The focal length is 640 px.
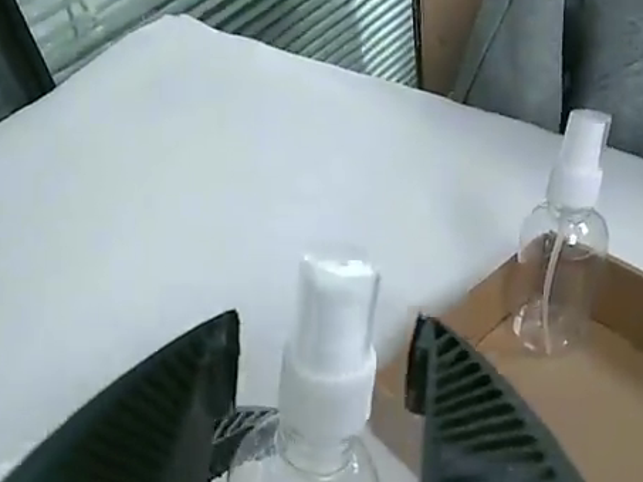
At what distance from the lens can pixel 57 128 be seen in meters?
0.617

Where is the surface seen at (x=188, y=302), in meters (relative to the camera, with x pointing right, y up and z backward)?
(-0.095, -0.043, -0.449)

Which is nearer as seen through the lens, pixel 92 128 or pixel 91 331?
pixel 91 331

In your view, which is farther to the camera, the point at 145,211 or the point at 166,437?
the point at 145,211

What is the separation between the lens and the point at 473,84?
609mm

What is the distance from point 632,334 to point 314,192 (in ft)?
0.811

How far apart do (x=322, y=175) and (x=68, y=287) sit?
22.1 centimetres

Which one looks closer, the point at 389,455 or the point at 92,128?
the point at 389,455

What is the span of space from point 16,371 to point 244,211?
202 millimetres

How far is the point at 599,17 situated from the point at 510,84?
9.4cm

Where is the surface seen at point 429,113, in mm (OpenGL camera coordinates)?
(97, 116, -585)

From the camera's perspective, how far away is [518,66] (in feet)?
1.854

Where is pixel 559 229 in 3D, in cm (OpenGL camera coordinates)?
(13.2, 0.6, -36.4)

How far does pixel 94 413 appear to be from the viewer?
0.097 metres

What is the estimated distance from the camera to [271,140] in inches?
22.67

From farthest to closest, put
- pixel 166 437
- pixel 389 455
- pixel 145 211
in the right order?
pixel 145 211
pixel 389 455
pixel 166 437

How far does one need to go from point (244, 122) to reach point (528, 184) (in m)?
0.257

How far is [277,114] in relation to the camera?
602 mm

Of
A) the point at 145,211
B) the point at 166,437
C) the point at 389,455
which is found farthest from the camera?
the point at 145,211

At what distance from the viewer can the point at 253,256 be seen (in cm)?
47.3

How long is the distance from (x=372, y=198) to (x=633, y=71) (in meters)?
0.221

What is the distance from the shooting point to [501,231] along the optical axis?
0.482 meters

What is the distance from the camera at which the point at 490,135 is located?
55.8 centimetres
